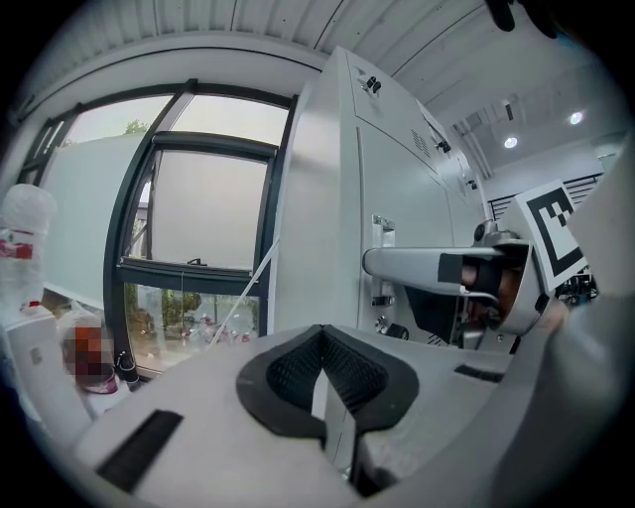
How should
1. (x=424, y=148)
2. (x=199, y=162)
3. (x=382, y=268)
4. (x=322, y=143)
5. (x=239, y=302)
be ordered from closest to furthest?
(x=382, y=268), (x=322, y=143), (x=424, y=148), (x=239, y=302), (x=199, y=162)

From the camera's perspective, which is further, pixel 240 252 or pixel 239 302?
pixel 240 252

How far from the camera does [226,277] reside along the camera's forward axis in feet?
2.347

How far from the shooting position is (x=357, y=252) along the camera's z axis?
15.7 cm

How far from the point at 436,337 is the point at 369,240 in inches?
9.99

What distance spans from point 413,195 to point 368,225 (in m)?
0.130

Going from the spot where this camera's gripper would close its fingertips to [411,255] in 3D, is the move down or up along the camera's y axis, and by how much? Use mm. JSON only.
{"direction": "up", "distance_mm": 51}

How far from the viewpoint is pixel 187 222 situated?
73.6 centimetres

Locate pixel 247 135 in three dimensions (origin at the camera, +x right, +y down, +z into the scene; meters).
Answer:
(-0.491, -0.811, 0.822)

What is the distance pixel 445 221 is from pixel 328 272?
1.013ft

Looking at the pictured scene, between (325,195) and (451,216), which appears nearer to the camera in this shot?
(325,195)

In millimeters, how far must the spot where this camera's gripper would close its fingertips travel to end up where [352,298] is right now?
48

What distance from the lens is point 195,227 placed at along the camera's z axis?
760mm

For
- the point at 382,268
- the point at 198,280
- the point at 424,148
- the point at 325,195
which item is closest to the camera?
the point at 382,268

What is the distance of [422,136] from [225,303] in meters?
1.204

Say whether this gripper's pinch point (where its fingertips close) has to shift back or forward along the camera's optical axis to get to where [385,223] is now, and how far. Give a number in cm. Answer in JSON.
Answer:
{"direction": "forward", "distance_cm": 6.9}

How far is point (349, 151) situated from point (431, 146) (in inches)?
13.95

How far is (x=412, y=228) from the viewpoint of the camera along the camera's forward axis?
205 mm

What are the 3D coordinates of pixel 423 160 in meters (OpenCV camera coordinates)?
(0.234, -0.207, 0.264)

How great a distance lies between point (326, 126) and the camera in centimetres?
21.4

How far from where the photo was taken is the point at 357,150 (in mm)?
177

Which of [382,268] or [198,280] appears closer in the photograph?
[382,268]

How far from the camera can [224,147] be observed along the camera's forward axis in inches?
28.82

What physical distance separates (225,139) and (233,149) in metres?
0.086

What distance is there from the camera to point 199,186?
2.477ft

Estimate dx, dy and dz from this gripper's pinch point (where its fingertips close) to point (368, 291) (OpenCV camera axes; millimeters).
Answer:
(47, -10, 48)

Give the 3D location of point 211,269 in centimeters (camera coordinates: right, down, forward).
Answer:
(-57.2, 9.1, 70.2)
